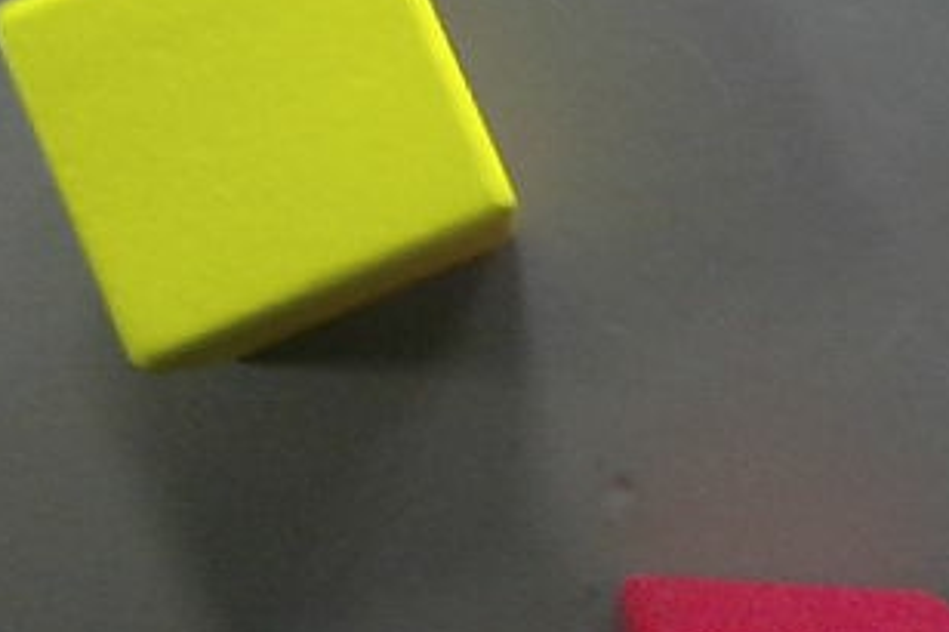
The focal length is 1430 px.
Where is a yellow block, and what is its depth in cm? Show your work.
Position in the image: (244, 90)
Edge pixels: (66, 202), (444, 43)
Size in pixels = √((444 - 66)² + (202 - 43)²) = 410 px
True size ≈ 4.9 cm
Distance from the camera = focal length · true size / size in pixels = 1430 · 4.9 / 410 = 17.1 cm
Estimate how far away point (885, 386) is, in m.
0.221
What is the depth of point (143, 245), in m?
0.170
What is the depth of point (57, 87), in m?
0.172
